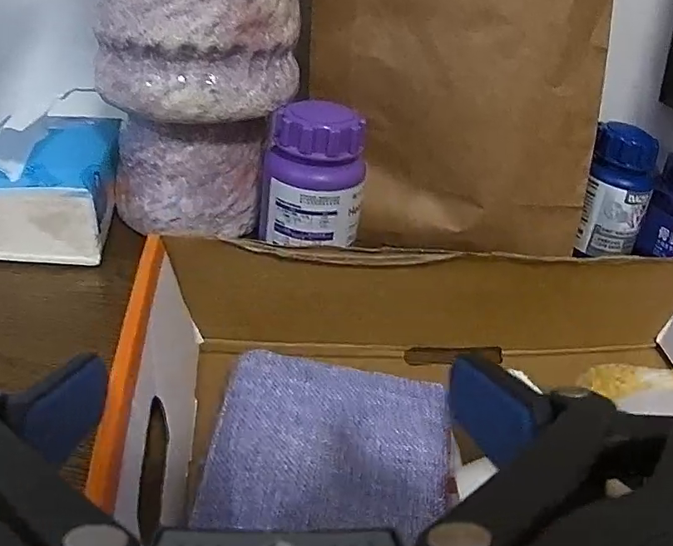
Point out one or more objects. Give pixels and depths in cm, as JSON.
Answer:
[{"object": "cardboard box", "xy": [418, 301], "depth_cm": 32.2}]

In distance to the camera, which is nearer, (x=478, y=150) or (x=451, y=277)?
(x=451, y=277)

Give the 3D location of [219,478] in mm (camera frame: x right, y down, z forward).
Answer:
(-42, 77, 220)

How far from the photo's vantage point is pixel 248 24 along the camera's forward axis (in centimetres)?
32.3

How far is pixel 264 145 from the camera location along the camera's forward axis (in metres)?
0.388

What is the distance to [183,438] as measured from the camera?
25.6 cm

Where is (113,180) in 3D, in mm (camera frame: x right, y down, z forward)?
(-152, -62, 403)

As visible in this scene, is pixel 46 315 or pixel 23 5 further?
pixel 23 5

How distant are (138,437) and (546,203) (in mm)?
320

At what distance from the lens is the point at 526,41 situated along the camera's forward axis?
35.9 centimetres

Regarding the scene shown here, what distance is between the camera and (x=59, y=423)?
11.7 centimetres

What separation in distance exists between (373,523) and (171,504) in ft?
0.253

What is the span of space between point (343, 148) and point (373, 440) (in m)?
0.179

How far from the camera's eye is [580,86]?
14.90 inches

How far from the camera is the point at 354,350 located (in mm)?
333

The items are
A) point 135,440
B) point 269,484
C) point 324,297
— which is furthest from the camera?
point 324,297

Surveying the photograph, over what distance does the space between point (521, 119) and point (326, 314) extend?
0.602ft

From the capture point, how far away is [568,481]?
0.076 metres
